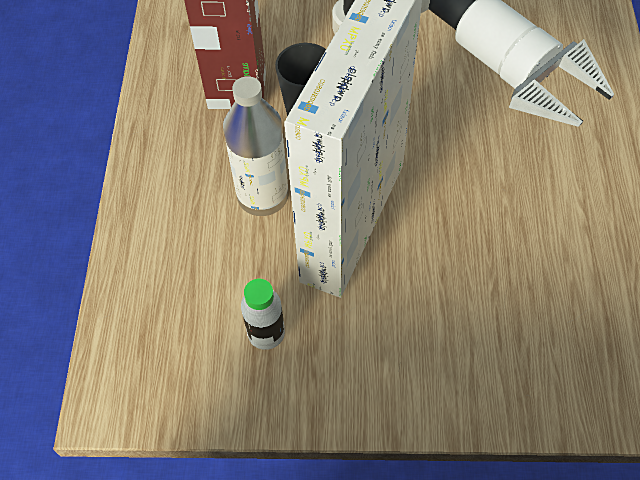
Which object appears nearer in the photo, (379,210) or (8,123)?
(379,210)

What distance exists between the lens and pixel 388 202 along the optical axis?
0.995 m

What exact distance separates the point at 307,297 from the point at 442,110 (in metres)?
0.329

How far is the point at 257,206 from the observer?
97.0 centimetres

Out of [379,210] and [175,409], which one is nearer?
[175,409]

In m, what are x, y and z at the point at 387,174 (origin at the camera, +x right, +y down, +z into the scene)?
(0.079, -0.077, 0.937)

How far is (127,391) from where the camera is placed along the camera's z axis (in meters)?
0.877

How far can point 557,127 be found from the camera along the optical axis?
104.9cm

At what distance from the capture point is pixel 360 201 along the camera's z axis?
2.758 ft

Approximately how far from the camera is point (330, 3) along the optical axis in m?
1.175

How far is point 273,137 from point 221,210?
0.160 metres

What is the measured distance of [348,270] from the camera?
913mm

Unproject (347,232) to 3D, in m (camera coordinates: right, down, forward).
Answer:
(0.029, -0.008, 0.832)

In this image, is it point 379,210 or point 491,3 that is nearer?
point 491,3

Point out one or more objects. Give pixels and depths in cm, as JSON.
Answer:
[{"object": "bottle", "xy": [256, 150], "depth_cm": 87.4}]

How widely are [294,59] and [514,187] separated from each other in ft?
1.047

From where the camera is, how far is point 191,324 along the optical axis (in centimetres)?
91.6

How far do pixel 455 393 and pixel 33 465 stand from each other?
1.123m
